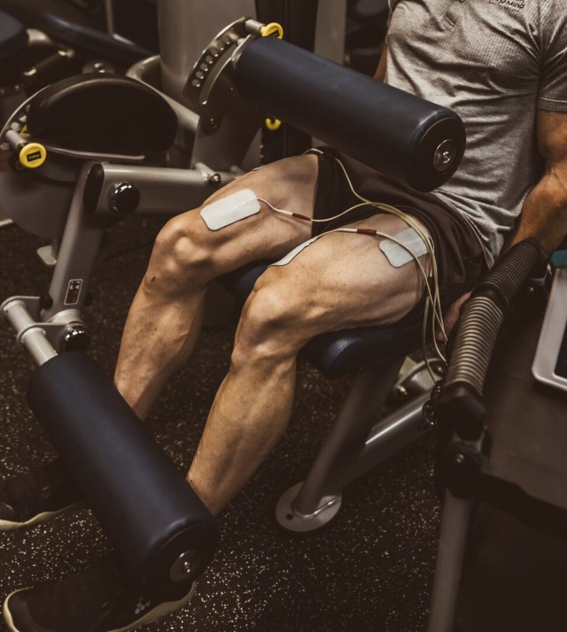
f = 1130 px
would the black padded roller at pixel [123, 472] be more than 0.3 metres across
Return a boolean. False
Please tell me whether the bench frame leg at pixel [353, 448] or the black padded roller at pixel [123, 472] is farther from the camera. The bench frame leg
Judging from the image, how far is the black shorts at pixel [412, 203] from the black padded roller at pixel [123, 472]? Roughly 0.65 metres
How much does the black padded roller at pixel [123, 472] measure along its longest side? Roughly 0.38 metres
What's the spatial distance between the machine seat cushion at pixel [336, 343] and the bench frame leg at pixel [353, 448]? Roughly 0.31 metres
